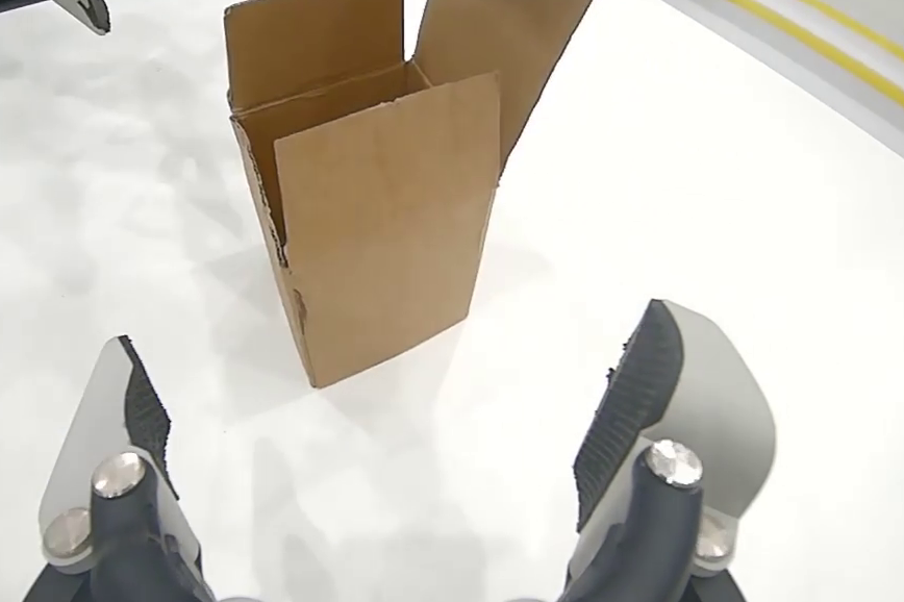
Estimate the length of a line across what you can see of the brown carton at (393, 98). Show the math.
True size ≈ 10.3 cm
Edges: (225, 26), (511, 149)
Apparent size = √((511 − 225)² + (149 − 26)²) = 311 px
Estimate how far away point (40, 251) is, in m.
0.267
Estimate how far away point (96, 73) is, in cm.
36.4
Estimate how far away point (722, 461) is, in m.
0.078
